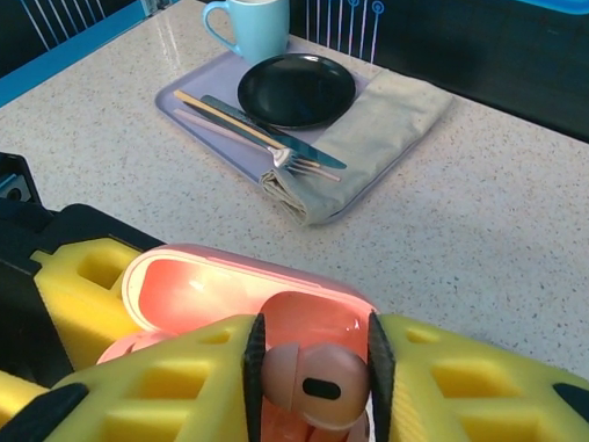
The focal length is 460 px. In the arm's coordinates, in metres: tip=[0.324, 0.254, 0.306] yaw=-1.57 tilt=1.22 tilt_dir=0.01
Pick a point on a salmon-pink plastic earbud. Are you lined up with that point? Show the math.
Salmon-pink plastic earbud: pixel (319, 381)
Going straight down, the gripper lands at: (315, 338)
Gap right in the image ~ 0.000 m
Gap up in the image ~ -0.010 m
Image right, in the arm's axes = (cos(yaw), sin(yaw)) = (cos(-1.57), sin(-1.57)) = (0.001, -1.000)
Image up, in the arm's axes = (-sin(yaw), cos(yaw)) = (1.000, 0.001)
Move = gap right * image right + gap up * image up = 0.000 * (0.001, -1.000) + (-0.010) * (1.000, 0.001) = (-0.010, 0.000) m
New position = tip + move = (0.324, 0.254) + (-0.010, 0.000) = (0.314, 0.254) m
Distance to move = sqrt((-0.010)**2 + 0.000**2) = 0.010 m
Lined up (within 0.02 m)? 0.010 < 0.02, so yes
